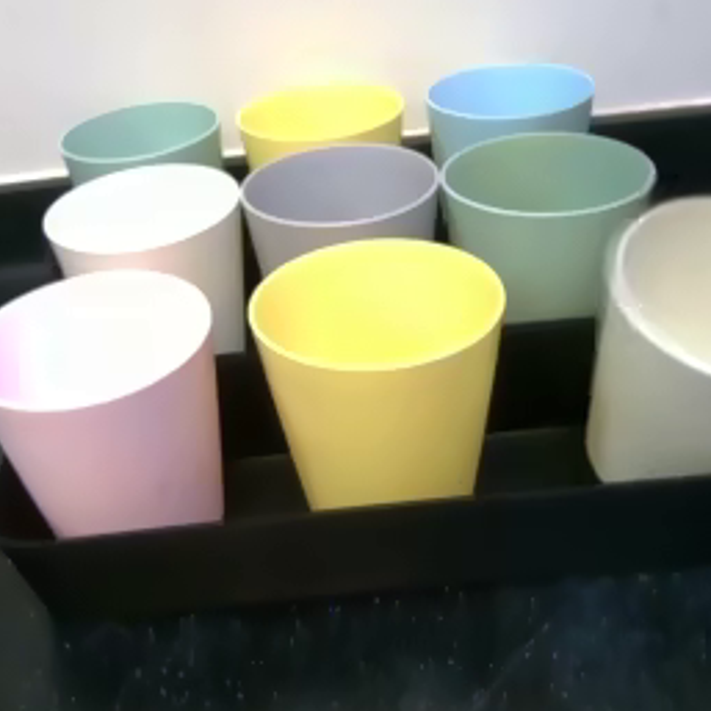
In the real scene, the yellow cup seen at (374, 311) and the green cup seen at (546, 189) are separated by 11.9 cm, point to point.
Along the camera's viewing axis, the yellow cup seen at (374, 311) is 29.8 cm out.
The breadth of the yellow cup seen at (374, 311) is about 6.3 cm.
